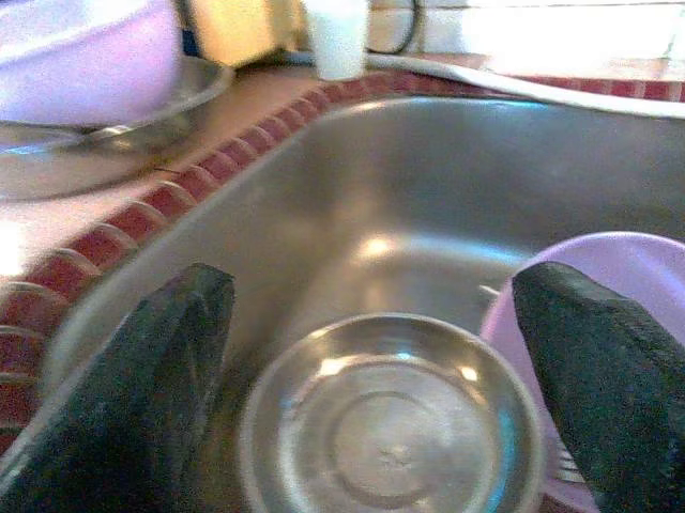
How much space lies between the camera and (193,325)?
0.240 feet

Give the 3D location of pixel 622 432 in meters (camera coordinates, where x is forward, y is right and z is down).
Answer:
(0.066, 0.043, 0.028)

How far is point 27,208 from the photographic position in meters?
0.202

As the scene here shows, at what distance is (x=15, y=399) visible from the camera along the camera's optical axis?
0.122 metres

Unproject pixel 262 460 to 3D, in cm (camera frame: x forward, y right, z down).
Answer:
(24.1, -4.4, 11.7)

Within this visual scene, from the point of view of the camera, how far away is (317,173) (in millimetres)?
312

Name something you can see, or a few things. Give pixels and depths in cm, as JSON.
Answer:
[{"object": "round steel dish", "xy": [390, 429], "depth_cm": 26.4}]

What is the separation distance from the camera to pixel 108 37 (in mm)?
183

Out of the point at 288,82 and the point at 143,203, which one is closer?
the point at 143,203

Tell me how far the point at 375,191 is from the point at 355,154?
3.6 cm

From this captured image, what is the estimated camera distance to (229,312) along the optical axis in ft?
0.309

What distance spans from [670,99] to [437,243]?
0.583ft

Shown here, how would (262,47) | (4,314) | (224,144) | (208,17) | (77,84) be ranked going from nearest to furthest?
1. (4,314)
2. (77,84)
3. (224,144)
4. (208,17)
5. (262,47)

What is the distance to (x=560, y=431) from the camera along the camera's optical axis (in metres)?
0.082

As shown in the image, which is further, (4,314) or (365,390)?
(365,390)

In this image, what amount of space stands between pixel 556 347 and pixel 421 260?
27.1 cm

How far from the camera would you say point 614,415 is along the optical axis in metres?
0.067

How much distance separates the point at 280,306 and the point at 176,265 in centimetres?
10.2
